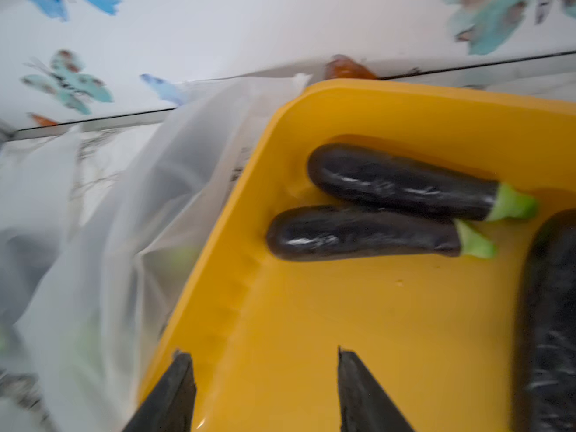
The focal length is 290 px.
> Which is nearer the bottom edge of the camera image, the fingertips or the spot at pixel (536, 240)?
The fingertips.
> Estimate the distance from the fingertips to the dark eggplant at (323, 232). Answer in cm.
13.7 cm.
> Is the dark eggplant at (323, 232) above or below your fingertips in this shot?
Above.
